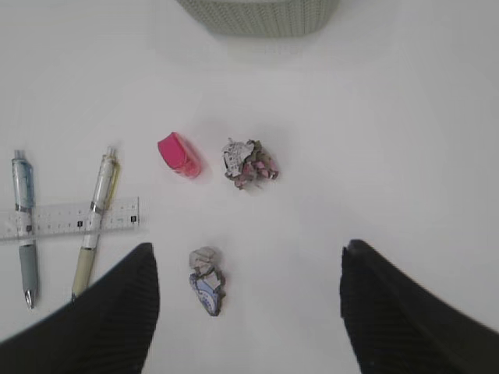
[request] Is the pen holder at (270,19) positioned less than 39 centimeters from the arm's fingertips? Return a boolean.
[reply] true
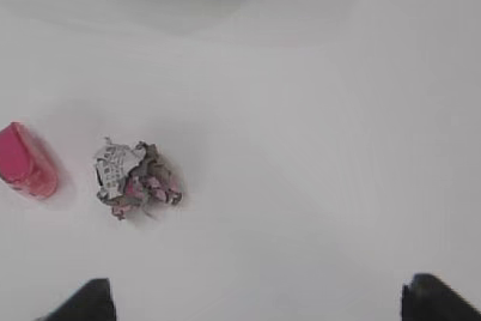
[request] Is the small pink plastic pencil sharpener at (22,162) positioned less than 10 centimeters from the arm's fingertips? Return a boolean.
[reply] false
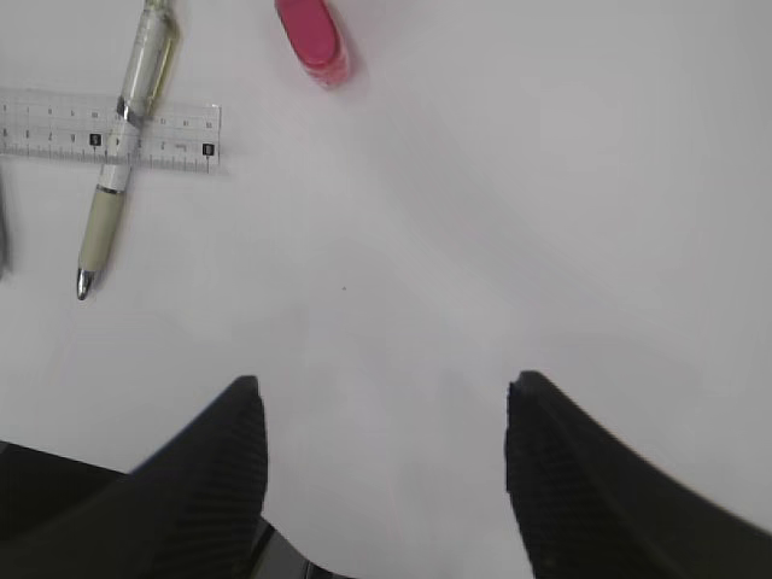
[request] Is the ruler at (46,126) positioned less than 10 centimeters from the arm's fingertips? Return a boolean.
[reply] false
